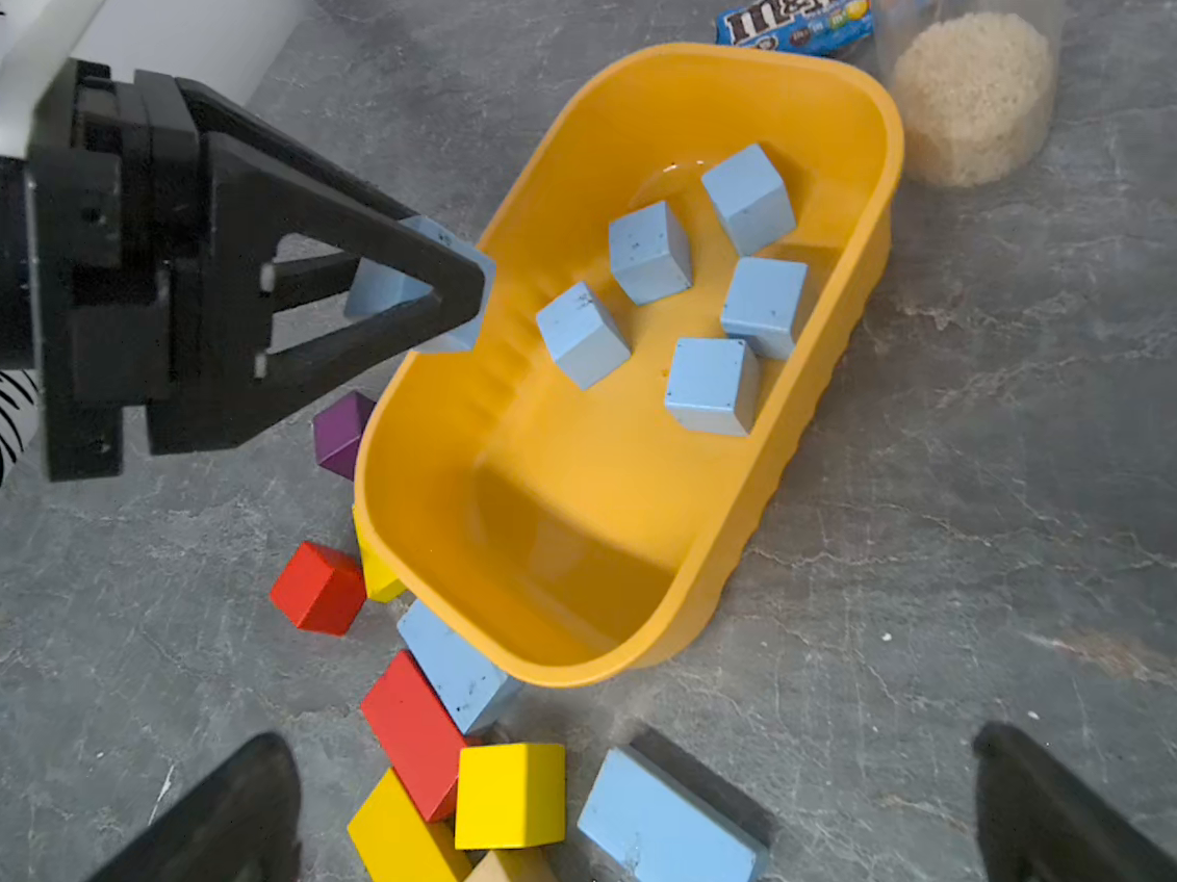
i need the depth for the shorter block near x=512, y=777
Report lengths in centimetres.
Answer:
It's 25.0 cm away.
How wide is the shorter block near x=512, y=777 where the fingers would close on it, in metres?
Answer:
I'd estimate 0.039 m.
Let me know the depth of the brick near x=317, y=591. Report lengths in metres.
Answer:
The depth is 0.324 m.
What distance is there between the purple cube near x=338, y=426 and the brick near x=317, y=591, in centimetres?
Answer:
Somewhere around 7.9 cm.
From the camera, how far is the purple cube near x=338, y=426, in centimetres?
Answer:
About 36.3 cm from the camera.
